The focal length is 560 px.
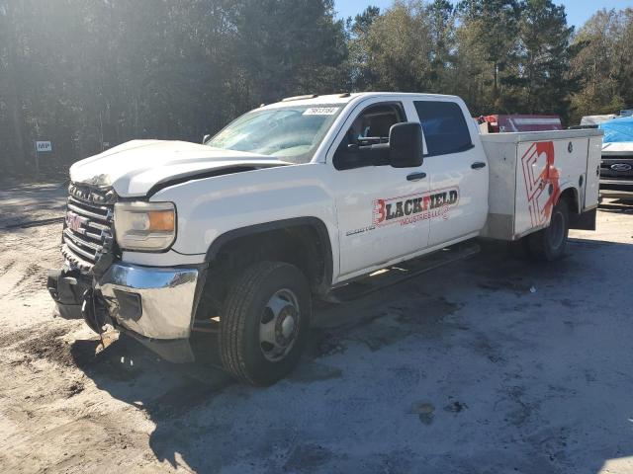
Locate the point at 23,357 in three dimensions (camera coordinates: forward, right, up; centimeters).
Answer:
(438, -230, -95)

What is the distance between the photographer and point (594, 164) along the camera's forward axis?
7668mm

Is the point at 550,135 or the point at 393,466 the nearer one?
the point at 393,466

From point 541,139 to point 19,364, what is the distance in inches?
220

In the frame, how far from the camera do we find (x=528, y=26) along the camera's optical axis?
51.3m

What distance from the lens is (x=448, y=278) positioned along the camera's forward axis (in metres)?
6.60

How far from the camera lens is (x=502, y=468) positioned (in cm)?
296

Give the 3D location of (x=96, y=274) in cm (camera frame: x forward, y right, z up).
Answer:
(347, -137, -23)

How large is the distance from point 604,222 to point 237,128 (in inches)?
310

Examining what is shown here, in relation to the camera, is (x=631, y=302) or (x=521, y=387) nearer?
(x=521, y=387)

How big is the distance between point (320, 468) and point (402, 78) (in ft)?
150

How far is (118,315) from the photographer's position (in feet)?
11.3

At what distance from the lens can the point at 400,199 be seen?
475 centimetres

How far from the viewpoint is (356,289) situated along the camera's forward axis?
182 inches

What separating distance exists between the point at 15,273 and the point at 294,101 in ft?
13.5

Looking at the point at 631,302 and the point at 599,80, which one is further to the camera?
the point at 599,80

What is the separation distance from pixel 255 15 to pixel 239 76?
3.86 metres

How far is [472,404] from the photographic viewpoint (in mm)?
3629

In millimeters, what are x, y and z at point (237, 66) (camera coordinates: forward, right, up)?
(33156, -4666, 10124)

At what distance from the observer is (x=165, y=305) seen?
327 cm

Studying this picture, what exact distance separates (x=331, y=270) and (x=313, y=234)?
1.02ft

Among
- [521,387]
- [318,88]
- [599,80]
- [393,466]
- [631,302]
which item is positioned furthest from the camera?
[599,80]

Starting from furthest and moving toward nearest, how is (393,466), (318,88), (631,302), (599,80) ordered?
(599,80) → (318,88) → (631,302) → (393,466)
